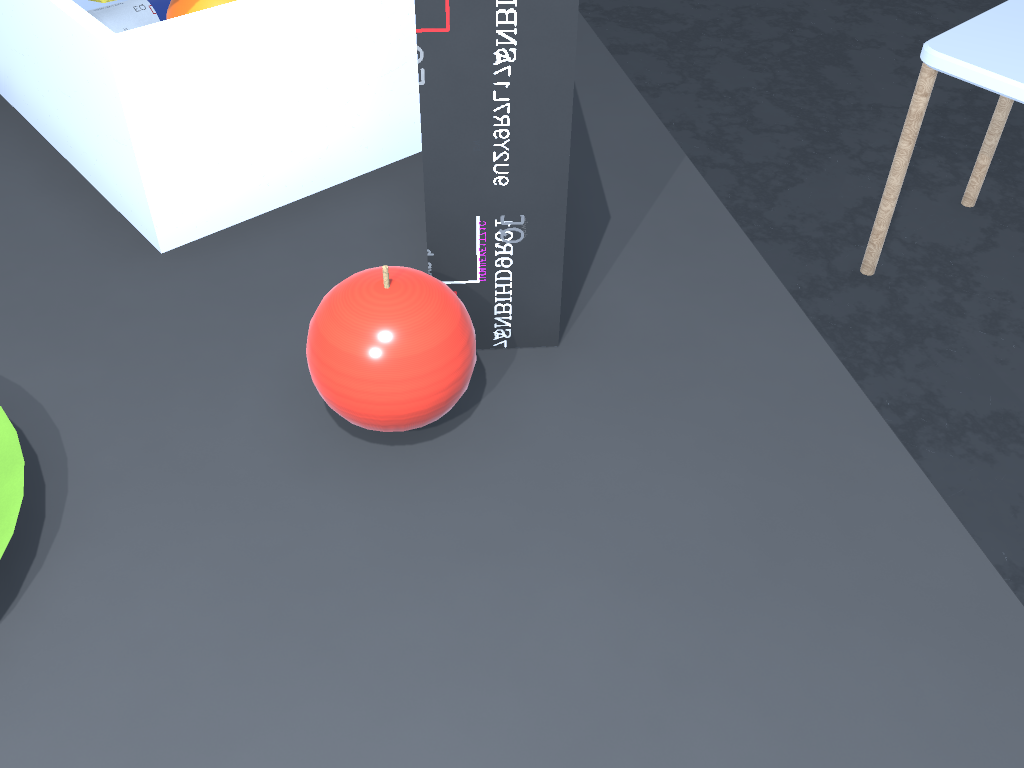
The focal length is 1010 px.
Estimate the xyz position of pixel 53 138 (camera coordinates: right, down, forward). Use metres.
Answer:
(-0.288, -0.154, 0.635)

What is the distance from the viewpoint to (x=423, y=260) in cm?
55.9

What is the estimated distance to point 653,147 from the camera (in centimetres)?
65.5

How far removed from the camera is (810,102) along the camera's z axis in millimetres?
2524

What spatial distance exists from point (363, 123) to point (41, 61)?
185 millimetres

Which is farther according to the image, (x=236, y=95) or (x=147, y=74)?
(x=236, y=95)

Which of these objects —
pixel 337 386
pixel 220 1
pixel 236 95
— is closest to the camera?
pixel 337 386

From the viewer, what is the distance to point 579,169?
24.93 inches

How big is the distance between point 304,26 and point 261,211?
0.108 m

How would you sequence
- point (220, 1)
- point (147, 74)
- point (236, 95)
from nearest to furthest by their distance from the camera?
point (147, 74) < point (236, 95) < point (220, 1)

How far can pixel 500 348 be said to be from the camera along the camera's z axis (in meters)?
0.504

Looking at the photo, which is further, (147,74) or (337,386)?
(147,74)

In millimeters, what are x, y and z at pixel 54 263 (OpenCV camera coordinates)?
(-250, -66, 552)

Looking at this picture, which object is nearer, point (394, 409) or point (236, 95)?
point (394, 409)

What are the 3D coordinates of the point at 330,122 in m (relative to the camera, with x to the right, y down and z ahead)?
(-0.106, -0.152, 0.588)

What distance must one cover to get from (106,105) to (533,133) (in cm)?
24.1

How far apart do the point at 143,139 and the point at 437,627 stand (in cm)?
30.1

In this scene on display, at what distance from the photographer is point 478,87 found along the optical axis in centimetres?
40.9

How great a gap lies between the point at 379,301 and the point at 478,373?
0.085 metres

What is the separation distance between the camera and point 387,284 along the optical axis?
42.4 centimetres

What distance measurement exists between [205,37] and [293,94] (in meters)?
0.063

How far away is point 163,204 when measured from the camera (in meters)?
0.545

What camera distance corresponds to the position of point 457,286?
476 mm
